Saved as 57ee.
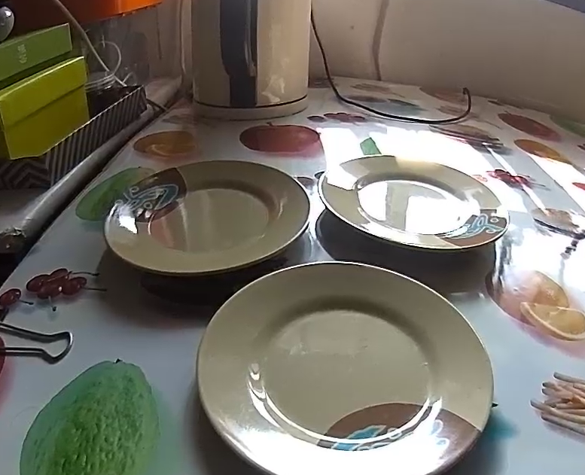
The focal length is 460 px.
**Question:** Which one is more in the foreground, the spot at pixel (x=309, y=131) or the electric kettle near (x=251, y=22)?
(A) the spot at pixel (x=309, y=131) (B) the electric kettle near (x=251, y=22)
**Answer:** (B) the electric kettle near (x=251, y=22)

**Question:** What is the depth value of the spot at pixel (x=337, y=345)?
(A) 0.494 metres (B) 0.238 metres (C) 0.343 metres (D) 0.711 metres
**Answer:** (B) 0.238 metres

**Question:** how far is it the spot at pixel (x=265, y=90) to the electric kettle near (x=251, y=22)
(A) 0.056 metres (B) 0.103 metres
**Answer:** (B) 0.103 metres

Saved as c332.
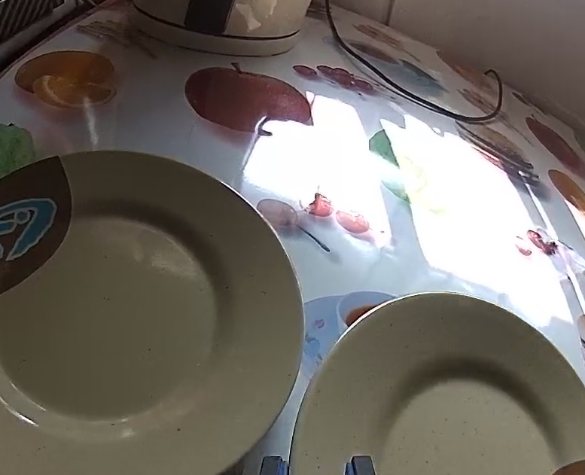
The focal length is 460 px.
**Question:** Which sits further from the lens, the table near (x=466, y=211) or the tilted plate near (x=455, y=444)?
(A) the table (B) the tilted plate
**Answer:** (A) the table

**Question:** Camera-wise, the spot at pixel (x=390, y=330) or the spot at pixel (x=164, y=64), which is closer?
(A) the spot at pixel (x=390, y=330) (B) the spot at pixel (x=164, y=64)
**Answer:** (A) the spot at pixel (x=390, y=330)

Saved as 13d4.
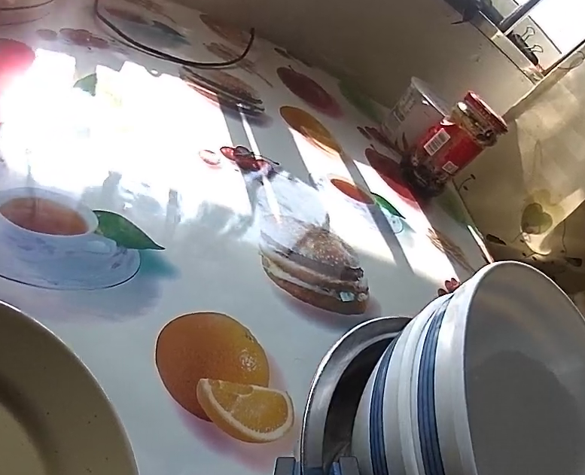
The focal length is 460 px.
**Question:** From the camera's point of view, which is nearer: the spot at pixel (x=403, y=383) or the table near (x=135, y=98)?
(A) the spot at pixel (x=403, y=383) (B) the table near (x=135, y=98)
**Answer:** (A) the spot at pixel (x=403, y=383)

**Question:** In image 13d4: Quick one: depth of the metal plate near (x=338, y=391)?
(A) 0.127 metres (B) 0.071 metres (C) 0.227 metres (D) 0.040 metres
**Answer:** (A) 0.127 metres

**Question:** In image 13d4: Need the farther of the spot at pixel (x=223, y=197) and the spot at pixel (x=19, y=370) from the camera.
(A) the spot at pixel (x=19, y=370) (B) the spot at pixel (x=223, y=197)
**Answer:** (B) the spot at pixel (x=223, y=197)

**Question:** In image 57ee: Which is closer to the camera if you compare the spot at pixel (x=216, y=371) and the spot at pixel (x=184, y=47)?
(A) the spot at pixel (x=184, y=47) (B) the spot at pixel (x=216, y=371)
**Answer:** (B) the spot at pixel (x=216, y=371)

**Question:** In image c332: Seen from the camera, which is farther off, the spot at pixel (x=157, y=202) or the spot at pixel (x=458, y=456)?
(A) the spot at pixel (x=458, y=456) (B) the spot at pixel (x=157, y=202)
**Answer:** (B) the spot at pixel (x=157, y=202)

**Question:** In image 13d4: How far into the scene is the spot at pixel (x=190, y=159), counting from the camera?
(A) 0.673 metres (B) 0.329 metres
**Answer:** (B) 0.329 metres

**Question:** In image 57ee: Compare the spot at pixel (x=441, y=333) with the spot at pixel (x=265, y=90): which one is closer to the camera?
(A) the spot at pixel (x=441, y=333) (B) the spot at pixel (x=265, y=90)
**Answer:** (A) the spot at pixel (x=441, y=333)

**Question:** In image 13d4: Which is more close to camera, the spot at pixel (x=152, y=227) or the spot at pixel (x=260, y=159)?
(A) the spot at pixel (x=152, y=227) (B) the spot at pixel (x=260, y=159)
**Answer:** (A) the spot at pixel (x=152, y=227)

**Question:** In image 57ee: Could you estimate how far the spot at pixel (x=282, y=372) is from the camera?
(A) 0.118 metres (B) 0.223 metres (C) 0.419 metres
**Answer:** (B) 0.223 metres

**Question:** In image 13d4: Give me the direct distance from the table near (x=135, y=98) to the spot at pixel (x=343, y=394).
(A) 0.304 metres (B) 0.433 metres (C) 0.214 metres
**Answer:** (A) 0.304 metres

